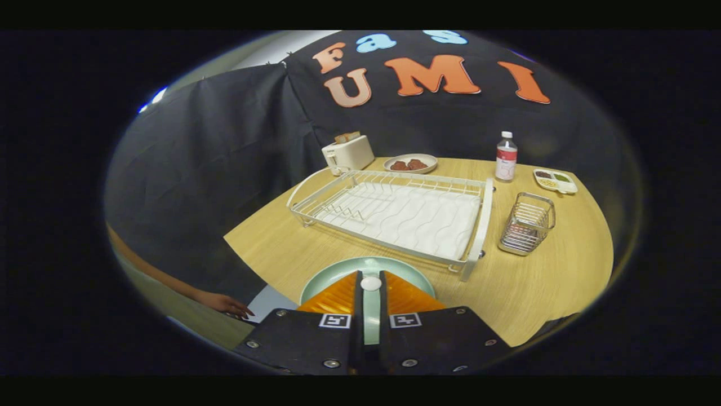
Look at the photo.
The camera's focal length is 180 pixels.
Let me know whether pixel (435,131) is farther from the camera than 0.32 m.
yep
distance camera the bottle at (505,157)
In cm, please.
37 cm
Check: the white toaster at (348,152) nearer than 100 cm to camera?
yep
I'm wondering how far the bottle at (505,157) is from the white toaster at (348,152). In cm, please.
53 cm
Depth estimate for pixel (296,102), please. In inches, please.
35 in
